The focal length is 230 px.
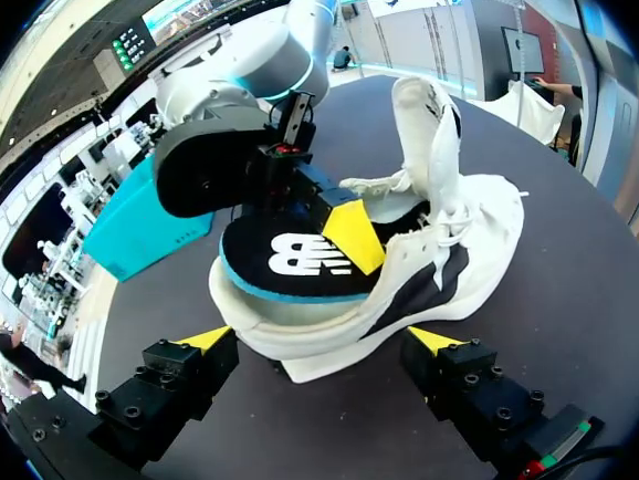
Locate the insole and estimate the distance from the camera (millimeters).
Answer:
[284,261], 118 millimeters

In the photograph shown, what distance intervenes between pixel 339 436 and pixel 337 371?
6.0 cm

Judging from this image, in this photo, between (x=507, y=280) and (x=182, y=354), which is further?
(x=507, y=280)

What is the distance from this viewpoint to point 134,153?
5146mm

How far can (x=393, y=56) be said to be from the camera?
3.393 meters

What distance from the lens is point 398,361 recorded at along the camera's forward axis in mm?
167

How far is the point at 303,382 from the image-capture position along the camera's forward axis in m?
0.179

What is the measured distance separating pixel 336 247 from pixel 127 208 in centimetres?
37.0

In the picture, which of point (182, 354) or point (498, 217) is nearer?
point (182, 354)

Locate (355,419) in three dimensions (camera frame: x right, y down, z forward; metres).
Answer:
(0.028, 0.143, 0.145)

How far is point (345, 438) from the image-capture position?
13.5 cm

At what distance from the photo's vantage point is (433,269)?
131 millimetres

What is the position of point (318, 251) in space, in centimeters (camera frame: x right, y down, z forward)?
(0.0, 0.6, 13.1)

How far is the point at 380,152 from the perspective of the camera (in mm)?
369

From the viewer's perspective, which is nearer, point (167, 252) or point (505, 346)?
point (505, 346)

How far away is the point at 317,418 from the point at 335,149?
0.416 metres

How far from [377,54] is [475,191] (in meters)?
5.409

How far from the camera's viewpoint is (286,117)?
0.452 feet
